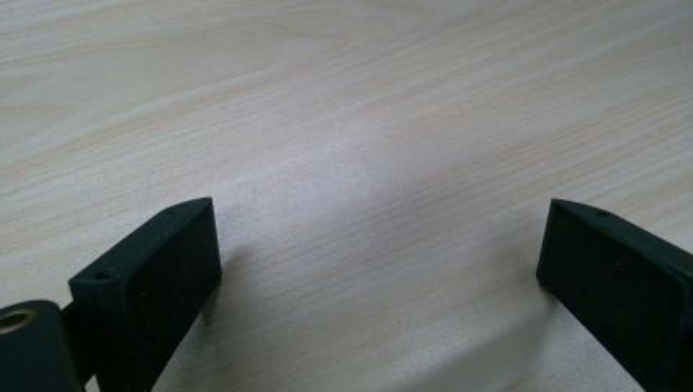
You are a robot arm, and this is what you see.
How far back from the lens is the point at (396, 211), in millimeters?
129mm.

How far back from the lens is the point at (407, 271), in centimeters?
11.9cm.

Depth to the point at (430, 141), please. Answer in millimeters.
144mm.

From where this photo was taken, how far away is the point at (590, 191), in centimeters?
13.3cm.

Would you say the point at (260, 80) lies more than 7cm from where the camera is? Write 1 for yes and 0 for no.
1

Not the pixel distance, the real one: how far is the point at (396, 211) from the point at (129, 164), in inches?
4.2in.

